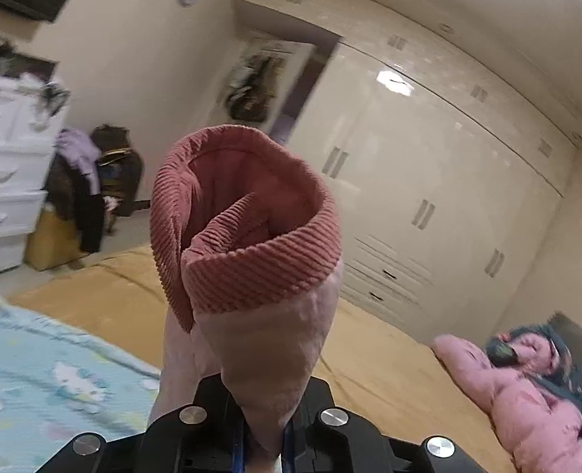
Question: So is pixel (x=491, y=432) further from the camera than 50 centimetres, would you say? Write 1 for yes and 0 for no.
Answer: 1

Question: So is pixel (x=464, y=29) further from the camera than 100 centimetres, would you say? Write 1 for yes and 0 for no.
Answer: 1

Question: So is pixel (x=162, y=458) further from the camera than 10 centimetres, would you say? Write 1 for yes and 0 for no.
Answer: 0

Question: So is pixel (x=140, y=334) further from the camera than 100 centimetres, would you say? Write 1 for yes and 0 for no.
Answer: 0

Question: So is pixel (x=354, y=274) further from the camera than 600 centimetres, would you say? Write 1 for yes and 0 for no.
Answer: 0

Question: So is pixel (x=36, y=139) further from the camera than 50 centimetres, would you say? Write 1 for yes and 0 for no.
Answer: 1

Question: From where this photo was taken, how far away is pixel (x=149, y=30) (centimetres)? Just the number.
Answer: 175.5

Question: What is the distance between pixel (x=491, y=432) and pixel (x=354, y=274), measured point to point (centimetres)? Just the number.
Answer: 170.9

